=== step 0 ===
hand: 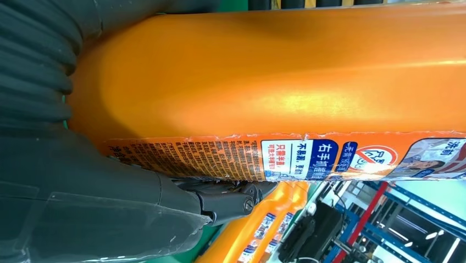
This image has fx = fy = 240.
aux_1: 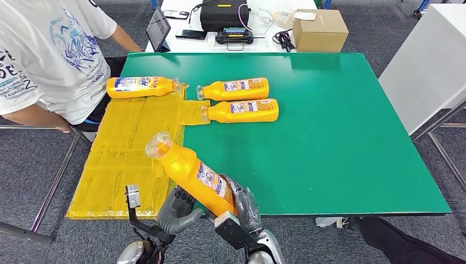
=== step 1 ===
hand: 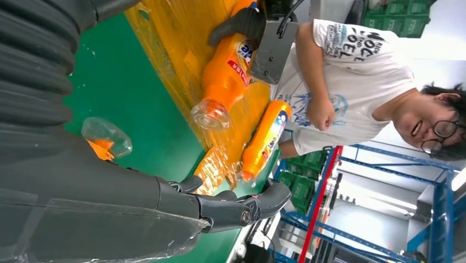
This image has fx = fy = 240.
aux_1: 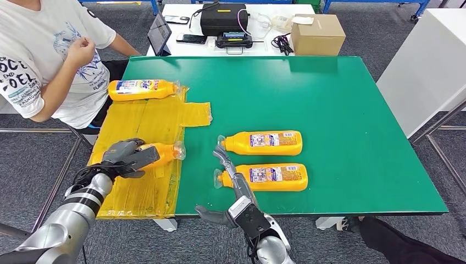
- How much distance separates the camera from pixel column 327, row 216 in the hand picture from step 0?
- 82.8 centimeters
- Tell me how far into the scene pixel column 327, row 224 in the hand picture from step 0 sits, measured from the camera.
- 81.3 centimeters
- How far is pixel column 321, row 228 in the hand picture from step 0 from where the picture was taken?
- 80.7 centimeters
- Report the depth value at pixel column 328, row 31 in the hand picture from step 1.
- 60.6 centimeters
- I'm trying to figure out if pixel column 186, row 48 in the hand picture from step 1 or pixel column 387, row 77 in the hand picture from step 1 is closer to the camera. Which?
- Pixel column 186, row 48 in the hand picture from step 1
